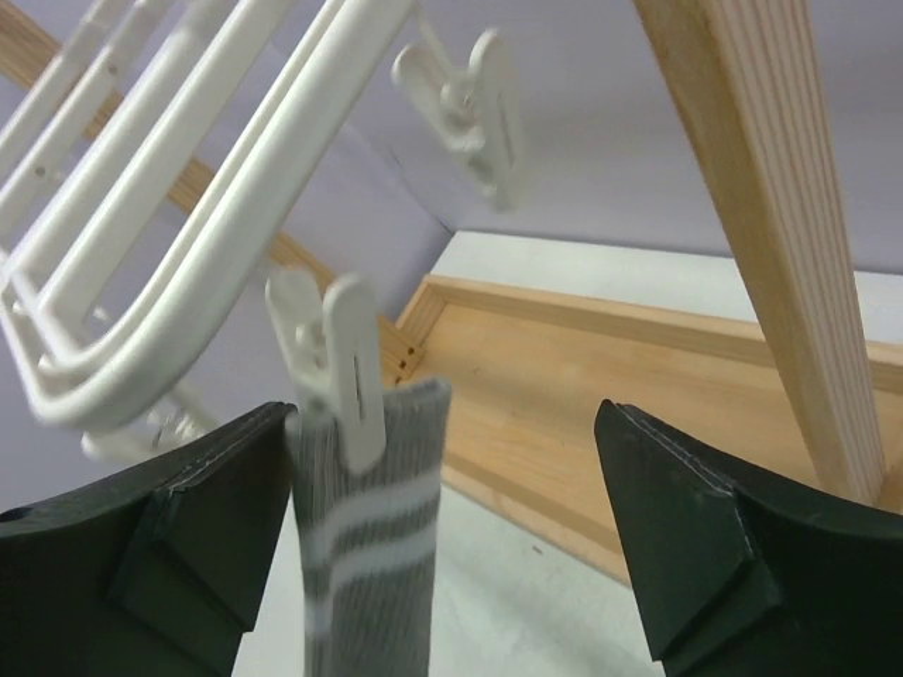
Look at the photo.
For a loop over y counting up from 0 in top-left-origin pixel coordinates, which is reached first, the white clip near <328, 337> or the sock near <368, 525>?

the white clip

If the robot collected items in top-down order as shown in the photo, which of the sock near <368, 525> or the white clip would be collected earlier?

the white clip

